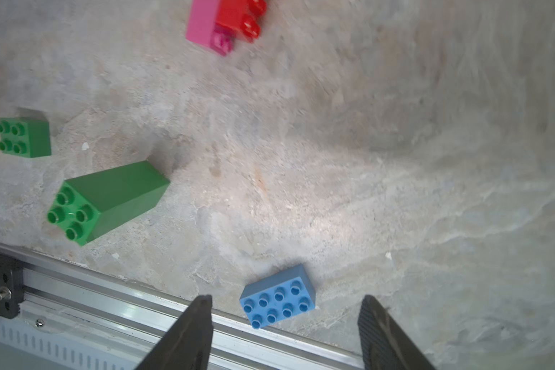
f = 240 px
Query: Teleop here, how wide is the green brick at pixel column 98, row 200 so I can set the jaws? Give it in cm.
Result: 4.3cm
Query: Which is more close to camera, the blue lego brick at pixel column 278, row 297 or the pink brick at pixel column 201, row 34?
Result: the pink brick
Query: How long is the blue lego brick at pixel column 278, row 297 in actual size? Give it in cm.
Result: 6.6cm
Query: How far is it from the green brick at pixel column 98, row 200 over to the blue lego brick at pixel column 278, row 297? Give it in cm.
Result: 16.0cm
